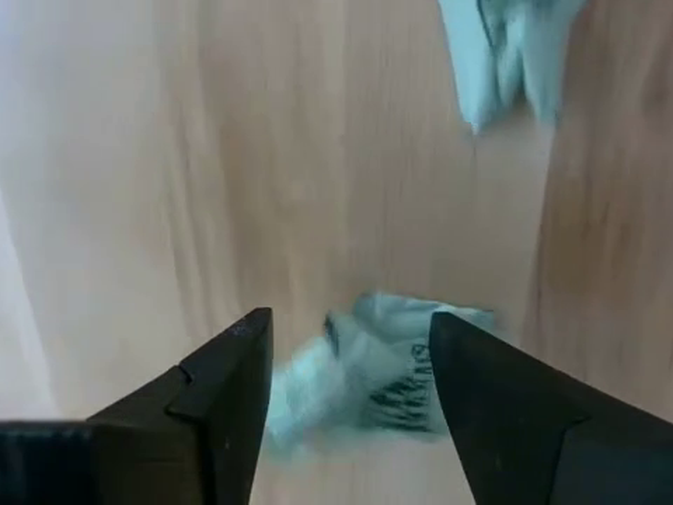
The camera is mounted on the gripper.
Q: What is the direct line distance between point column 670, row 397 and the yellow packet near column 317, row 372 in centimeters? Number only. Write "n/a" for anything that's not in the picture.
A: n/a
Q: Locate a pale green-and-white sweetener packet and estimate the distance from the camera (centimeters). Write "n/a" for anything that's not in the picture.
A: column 377, row 386, 11.0 centimetres
Q: What's the z-distance of point column 614, row 42 from the camera in centimeters? Number only.
A: 8.6
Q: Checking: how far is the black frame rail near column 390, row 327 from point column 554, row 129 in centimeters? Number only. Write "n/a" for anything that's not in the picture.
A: n/a
Q: Distance between point column 300, row 121 and point column 271, row 178 please
Answer in centimeters. Number only.
A: 1.4
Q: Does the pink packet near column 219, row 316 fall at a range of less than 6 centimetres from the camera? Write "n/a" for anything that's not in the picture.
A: n/a
